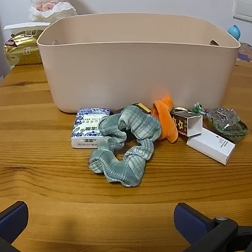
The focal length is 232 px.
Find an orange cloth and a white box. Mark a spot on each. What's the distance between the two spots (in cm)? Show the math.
Orange cloth: at (165, 122), depth ≈ 29.2 cm
White box: at (210, 145), depth ≈ 27.5 cm
Gap in the image plane ≈ 6.4 cm
Depth gap = 29.2 − 27.5 = 1.7 cm
Straight-line distance = √(gap in the image plane² + depth gap²) = √(6.4² + 1.7²) = 6.6 cm
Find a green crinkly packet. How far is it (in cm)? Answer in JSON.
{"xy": [227, 123], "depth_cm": 28.6}
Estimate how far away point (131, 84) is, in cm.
30.6
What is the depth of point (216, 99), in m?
0.322
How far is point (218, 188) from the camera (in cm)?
24.5
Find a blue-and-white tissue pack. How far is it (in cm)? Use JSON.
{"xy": [89, 131], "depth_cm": 29.6}
